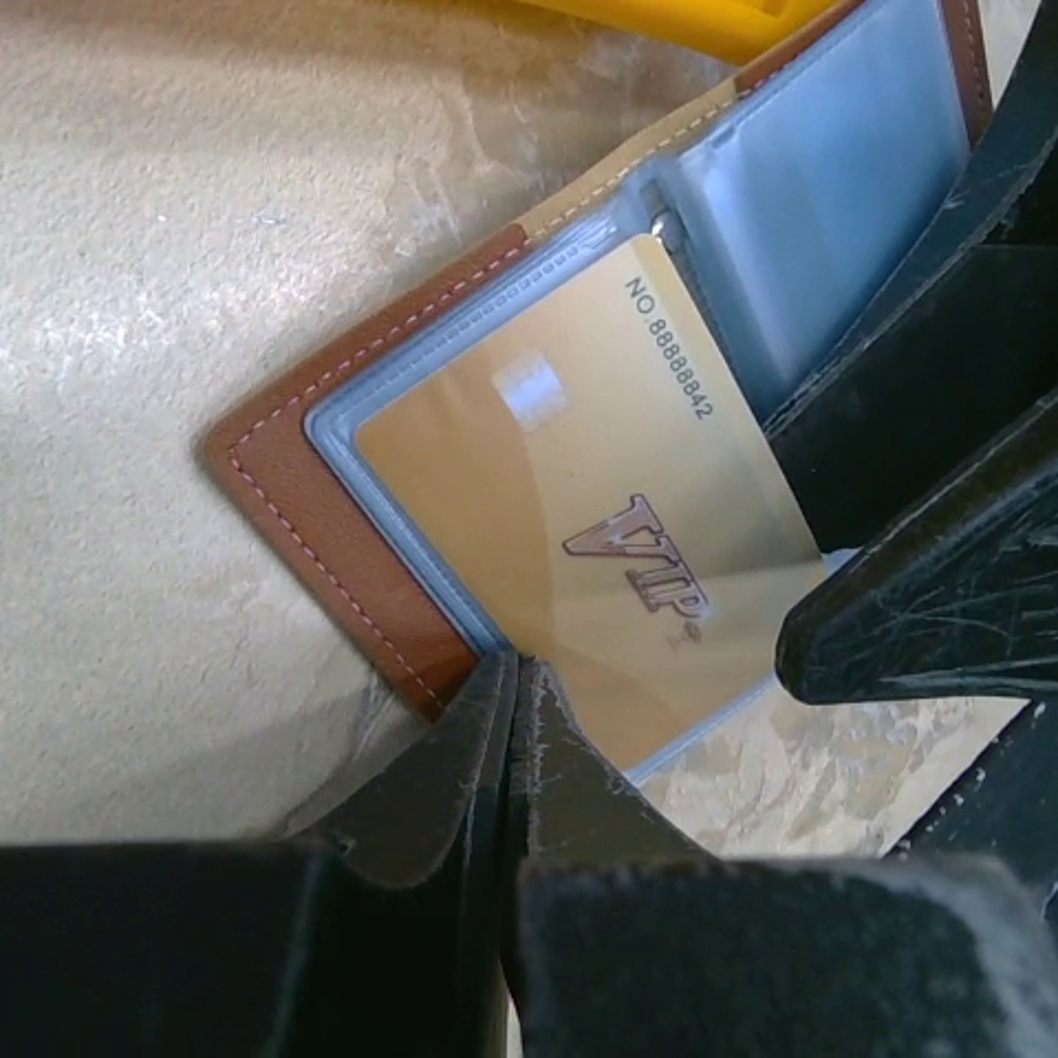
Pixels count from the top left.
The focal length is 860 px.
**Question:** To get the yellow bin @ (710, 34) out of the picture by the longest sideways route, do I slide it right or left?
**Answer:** left

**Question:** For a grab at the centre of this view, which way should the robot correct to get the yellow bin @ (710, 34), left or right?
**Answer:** right

